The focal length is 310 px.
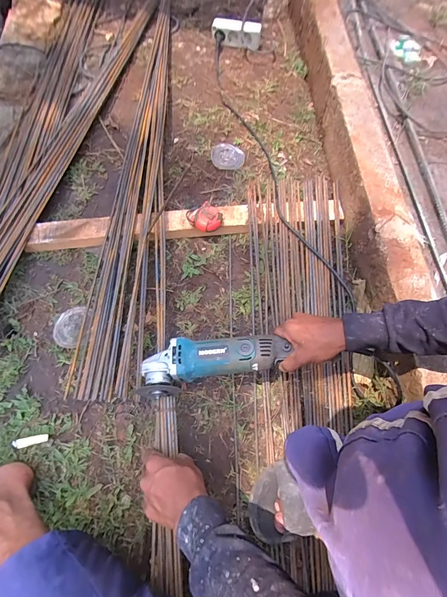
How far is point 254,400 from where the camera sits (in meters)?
0.590

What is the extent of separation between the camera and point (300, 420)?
57.3 cm

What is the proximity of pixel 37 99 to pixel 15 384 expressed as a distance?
0.813m

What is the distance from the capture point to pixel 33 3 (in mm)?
1057

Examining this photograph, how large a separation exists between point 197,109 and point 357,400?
86.7 cm

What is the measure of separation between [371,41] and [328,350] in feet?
3.562

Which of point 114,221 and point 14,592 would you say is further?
point 114,221

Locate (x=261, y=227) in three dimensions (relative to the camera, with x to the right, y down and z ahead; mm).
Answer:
(87, -163, 717)

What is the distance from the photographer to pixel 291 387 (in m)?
0.586

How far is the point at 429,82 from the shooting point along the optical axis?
2.961ft

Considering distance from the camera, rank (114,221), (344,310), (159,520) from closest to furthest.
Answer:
(159,520), (344,310), (114,221)

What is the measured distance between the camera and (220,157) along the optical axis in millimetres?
829

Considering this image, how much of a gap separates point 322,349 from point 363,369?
0.197 m

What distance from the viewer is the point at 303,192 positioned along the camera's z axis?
75.8 centimetres

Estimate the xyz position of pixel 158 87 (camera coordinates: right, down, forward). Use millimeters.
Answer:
(-189, -609, 898)

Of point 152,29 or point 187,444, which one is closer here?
point 187,444

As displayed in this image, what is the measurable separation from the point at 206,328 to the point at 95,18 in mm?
1170

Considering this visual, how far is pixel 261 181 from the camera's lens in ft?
2.600

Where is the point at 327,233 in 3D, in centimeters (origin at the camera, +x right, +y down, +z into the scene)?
(24.1, -15.0, 71.9)

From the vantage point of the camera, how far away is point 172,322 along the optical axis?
25.61 inches

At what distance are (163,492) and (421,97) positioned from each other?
3.762ft

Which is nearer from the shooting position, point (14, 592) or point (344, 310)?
point (14, 592)

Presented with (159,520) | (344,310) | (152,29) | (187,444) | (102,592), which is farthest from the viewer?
(152,29)
